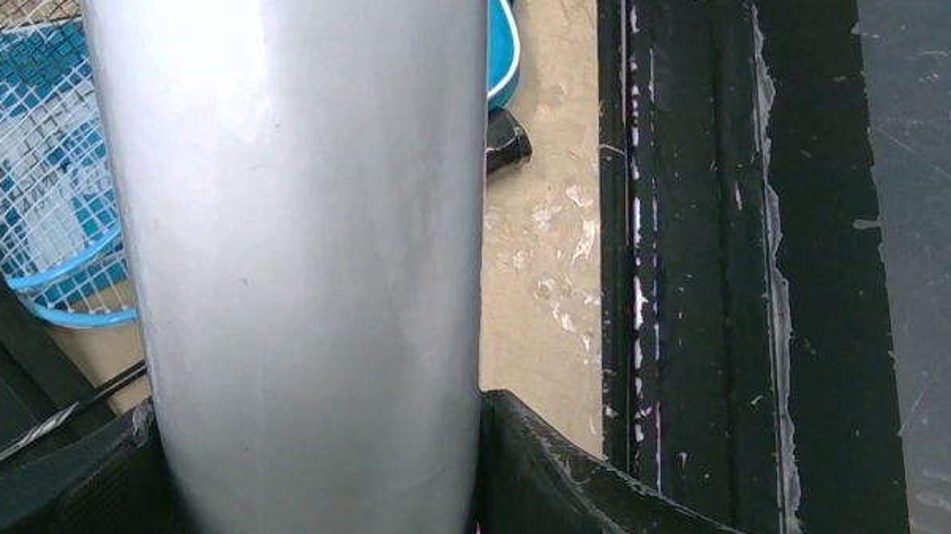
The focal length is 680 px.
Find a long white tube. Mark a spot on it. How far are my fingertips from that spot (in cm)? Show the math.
Where the fingertips would meet: pixel (344, 408), depth ≈ 14.8 cm
Long white tube: pixel (288, 18), depth ≈ 7.9 cm
Forward = object depth - fingertip depth = 7.9 - 14.8 = -6.9 cm
Right of the fingertips ≈ -0.3 cm
Down from the fingertips ≈ -5.7 cm
Distance = sqrt(forward^2 + right^2 + down^2) = sqrt((-6.9)^2 + (-0.3)^2 + (-5.7)^2) = 9.0 cm
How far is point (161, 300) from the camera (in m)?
0.10
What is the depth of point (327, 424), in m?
0.10
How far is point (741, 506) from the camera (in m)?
0.29
